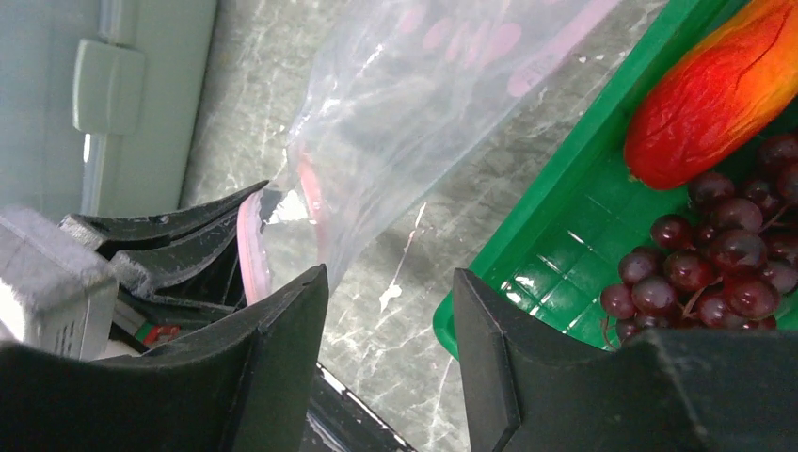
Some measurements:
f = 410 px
The gripper lines up with the green tray @ (580, 218) by moving to the right.
The move from the dark round fruit @ (672, 230) to the green tray @ (580, 218) in camera left/right, up/down and forward/back is 1in to the left, 0in up and 2in forward.
